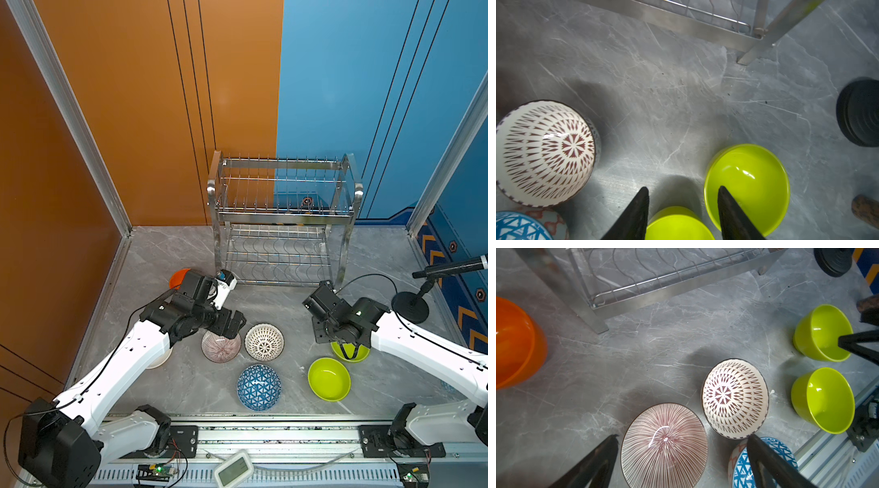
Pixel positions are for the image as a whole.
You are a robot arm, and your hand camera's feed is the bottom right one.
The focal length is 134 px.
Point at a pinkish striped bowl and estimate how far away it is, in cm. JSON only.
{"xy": [664, 447], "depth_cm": 21.4}
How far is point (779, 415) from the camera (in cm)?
27.7
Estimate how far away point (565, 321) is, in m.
0.227
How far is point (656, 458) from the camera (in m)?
0.205
